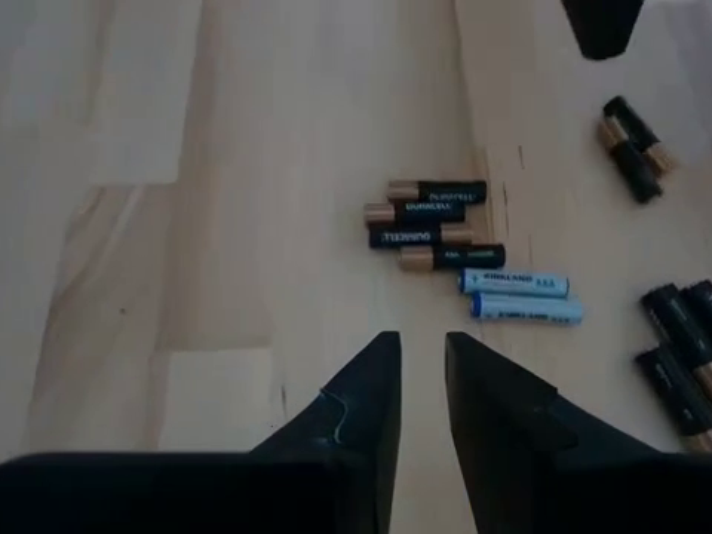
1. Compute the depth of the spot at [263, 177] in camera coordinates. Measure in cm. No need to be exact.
22 centimetres
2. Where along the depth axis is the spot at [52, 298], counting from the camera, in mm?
203 millimetres
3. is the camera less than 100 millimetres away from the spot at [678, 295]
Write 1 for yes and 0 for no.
0
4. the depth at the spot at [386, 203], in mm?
209 millimetres
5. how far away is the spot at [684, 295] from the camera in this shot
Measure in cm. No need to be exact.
19 centimetres
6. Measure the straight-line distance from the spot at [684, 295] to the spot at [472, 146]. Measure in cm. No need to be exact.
11 centimetres
